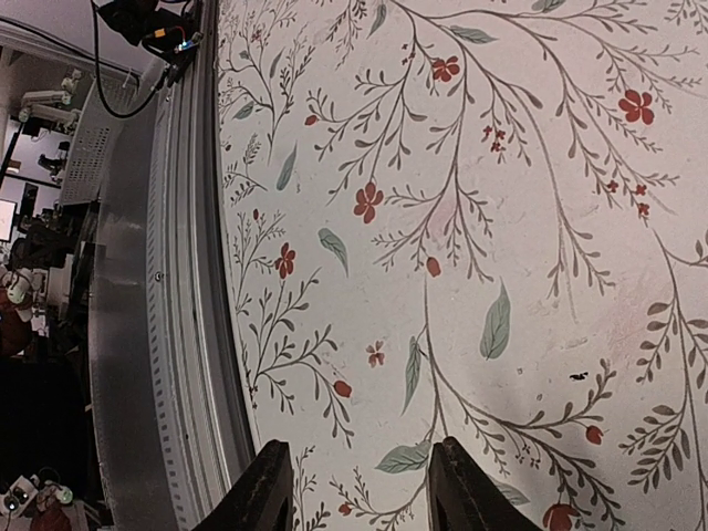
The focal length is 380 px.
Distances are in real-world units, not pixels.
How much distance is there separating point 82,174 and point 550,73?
951 mm

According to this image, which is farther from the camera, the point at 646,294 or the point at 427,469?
the point at 427,469

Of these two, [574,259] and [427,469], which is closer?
[574,259]

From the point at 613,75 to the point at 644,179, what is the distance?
0.139 feet

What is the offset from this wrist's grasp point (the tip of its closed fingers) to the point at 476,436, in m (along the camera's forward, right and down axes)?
(0.029, 0.042, 0.010)

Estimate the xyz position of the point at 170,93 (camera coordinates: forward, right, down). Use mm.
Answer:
(451, -261, -239)

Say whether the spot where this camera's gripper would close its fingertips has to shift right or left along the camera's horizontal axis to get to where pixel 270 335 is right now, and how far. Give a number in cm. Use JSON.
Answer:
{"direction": "left", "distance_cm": 5.0}

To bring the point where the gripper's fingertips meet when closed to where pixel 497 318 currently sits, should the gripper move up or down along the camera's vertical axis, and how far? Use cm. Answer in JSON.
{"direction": "up", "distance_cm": 3.3}

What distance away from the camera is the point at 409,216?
157 millimetres

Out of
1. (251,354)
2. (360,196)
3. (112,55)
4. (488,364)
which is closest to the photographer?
(488,364)

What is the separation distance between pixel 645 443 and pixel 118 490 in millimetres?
629

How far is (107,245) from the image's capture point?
0.578 m

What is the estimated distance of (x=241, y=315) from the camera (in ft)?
0.759

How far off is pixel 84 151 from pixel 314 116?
2.526 ft

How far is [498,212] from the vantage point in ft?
0.430

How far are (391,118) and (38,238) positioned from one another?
8.193ft

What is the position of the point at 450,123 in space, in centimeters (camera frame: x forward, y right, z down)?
(15.0, 4.0, -5.9)

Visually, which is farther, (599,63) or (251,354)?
(251,354)

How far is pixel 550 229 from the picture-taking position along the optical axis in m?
0.117

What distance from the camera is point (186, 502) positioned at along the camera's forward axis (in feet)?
0.842

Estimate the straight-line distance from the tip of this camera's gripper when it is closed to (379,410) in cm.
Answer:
6.0

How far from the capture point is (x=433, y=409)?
13.5cm

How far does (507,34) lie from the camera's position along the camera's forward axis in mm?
135

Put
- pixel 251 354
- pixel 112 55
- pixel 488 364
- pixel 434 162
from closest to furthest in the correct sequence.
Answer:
pixel 488 364 < pixel 434 162 < pixel 251 354 < pixel 112 55

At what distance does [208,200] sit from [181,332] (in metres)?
0.117

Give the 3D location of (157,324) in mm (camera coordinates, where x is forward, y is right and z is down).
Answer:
(329, -192, 60)

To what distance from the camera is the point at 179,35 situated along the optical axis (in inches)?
17.09
